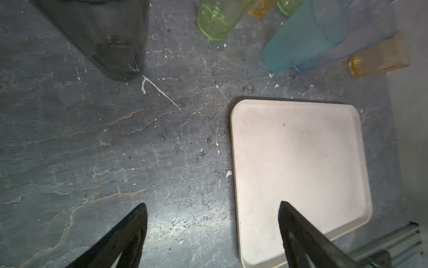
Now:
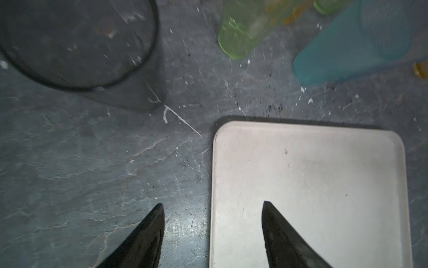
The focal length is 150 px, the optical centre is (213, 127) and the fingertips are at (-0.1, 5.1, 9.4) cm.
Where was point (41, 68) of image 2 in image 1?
out of view
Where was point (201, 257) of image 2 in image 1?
[179, 227]
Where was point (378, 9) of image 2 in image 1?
[325, 9]
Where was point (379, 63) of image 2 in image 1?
[327, 48]
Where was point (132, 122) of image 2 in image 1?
[107, 89]
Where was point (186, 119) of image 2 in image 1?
[165, 92]
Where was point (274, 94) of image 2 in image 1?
[247, 77]
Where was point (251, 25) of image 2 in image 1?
[227, 9]
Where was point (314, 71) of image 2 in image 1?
[279, 57]
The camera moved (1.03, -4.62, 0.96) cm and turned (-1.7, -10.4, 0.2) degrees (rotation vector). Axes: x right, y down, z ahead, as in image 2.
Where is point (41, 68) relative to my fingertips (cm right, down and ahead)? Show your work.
Match in image 1: out of view, so can't triangulate
Depth by eye ≈ 8.7 cm
Right of the camera ≈ -10.0 cm
Down from the camera ≈ -3.2 cm
From the fingertips = (right, down, depth) - fingertips = (-10.0, -3.2, 8.7) - (-0.1, 5.1, 9.4) = (-9.9, -8.3, -0.7) cm
Between the fingers? no
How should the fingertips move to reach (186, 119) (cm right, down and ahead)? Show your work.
Match in image 1: (165, 92)
Lens distortion: small
Without the rotation = (165, 92) rotated by (1.7, 10.4, -0.2) degrees = (193, 89)
Disparity in y = 89 - 119 = -30 px
Pixels from centre = 89 - 127 = -38 px
Depth = (focal length * move down - pixels from centre * move ahead) / disparity = (150 * (-4.62) - (-38) * 0.96) / (-30) = (-693 - (-36.48)) / (-30) = -656.52 / (-30) = 21.9 cm
Right of the camera ≈ -4.0 cm
Down from the camera ≈ -1.0 cm
From the fingertips = (right, down, depth) - fingertips = (-4.0, -1.0, 21.9) - (-0.1, 5.1, 9.4) = (-3.9, -6.1, 12.5) cm
Between the fingers? no
